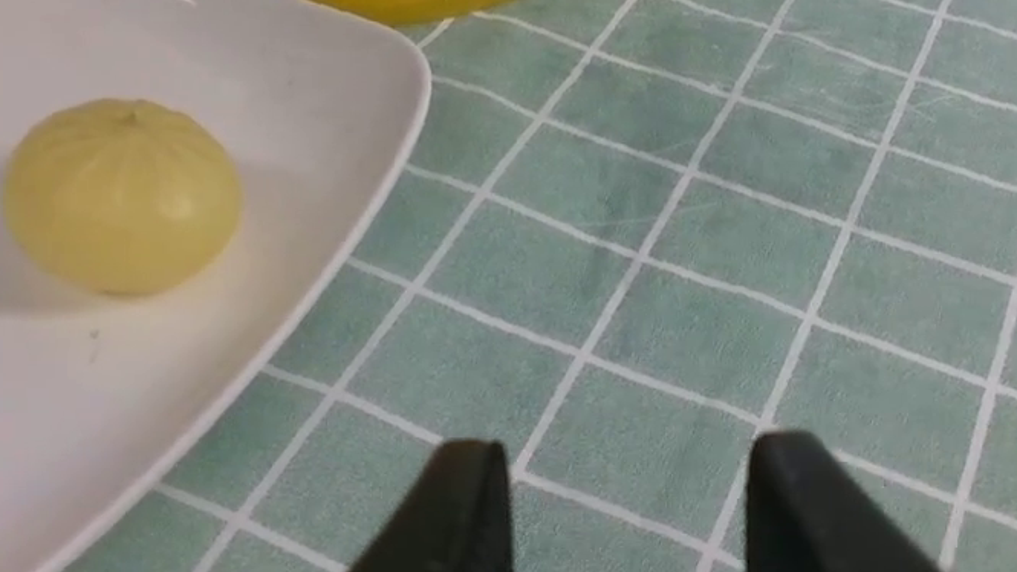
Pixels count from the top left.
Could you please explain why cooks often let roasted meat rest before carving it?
Resting helps the meat hold on to more of its juices when it is cut.
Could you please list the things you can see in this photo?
A rounded object, a dish, a checked surface, gripper fingers and part of another item
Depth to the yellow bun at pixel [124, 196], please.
Around 12.9 in
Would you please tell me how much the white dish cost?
I can't tell its price from the photo.
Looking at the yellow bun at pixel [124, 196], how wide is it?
Around 2.2 in
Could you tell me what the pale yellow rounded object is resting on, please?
On the white dish
